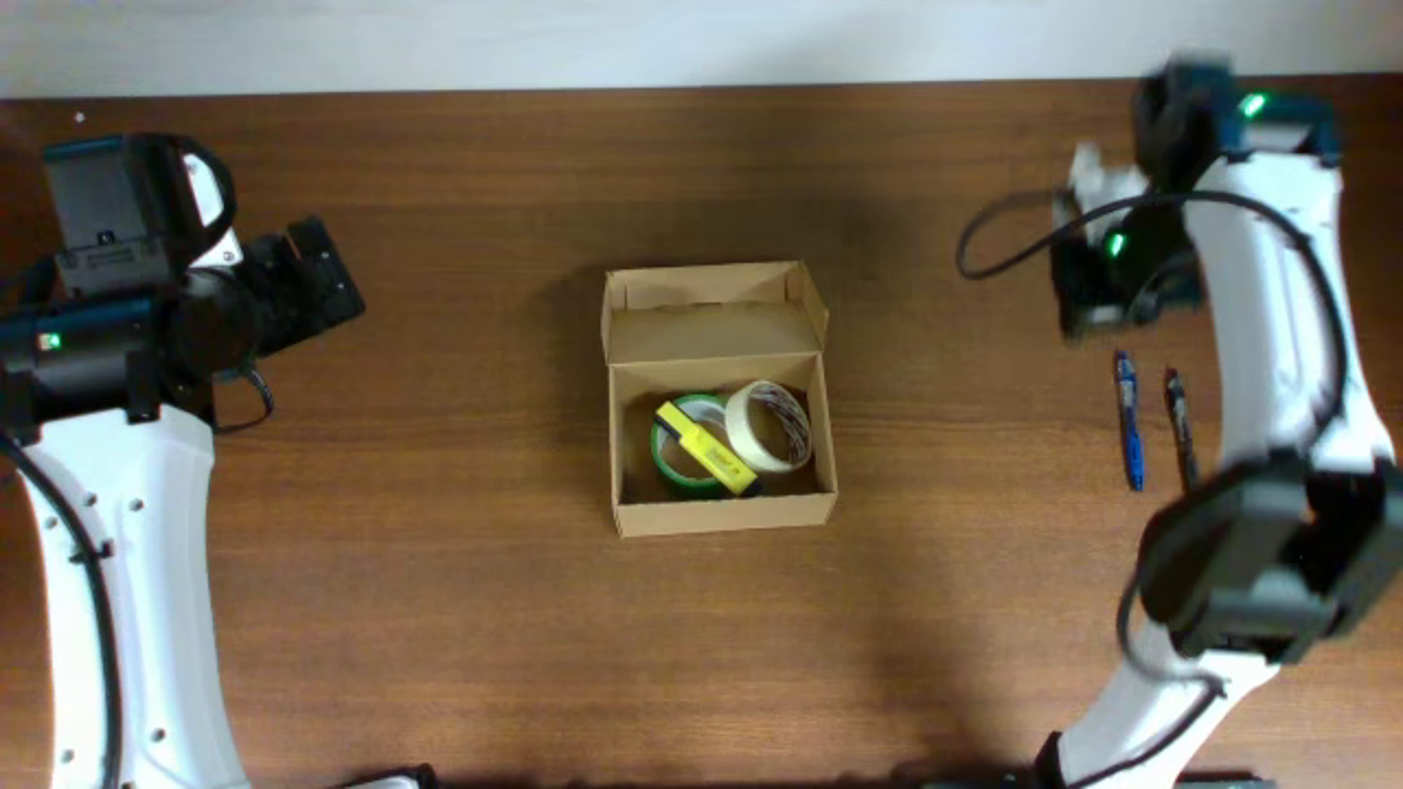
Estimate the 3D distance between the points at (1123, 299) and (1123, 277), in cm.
2.5
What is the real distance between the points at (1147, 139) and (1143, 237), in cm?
6.4
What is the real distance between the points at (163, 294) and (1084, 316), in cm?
57.2
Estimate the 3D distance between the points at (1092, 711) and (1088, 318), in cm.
26.8
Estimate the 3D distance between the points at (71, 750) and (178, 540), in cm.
8.8
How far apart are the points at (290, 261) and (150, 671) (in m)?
0.284
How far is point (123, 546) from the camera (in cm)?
40.6
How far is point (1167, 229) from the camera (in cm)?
62.5
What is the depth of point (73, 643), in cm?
39.7
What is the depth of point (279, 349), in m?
0.613
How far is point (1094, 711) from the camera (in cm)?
65.9
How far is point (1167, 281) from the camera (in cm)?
67.4
